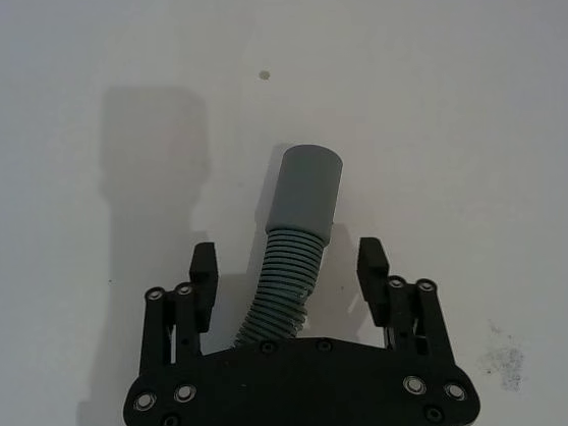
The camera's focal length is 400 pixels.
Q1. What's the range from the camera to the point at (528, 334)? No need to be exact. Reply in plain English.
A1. Approximately 18 cm.

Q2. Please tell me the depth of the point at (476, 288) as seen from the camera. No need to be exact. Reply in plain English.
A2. Roughly 18 cm.

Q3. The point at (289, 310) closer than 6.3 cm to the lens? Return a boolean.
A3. False

